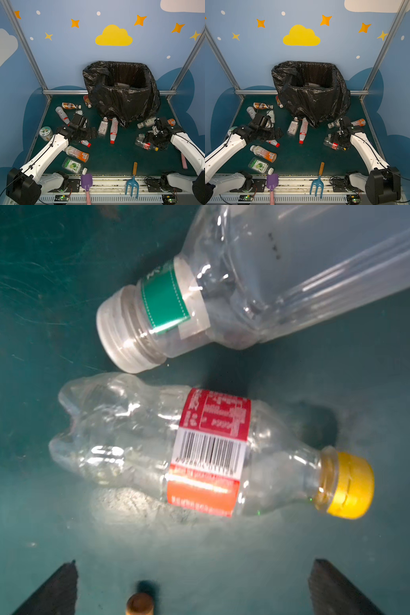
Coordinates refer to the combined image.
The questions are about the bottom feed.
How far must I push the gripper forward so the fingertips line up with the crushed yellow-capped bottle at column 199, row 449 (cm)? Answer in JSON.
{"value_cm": 3.9}

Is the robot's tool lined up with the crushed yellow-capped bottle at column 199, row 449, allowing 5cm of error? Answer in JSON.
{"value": true}

